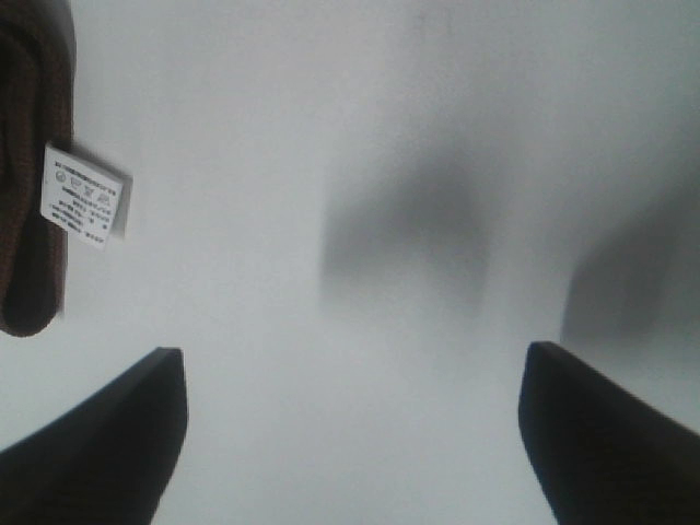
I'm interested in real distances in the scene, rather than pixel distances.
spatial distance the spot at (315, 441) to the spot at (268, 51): 12.1 cm
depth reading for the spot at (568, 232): 12.8 cm
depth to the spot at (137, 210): 17.9 cm
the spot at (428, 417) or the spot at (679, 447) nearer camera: the spot at (679, 447)
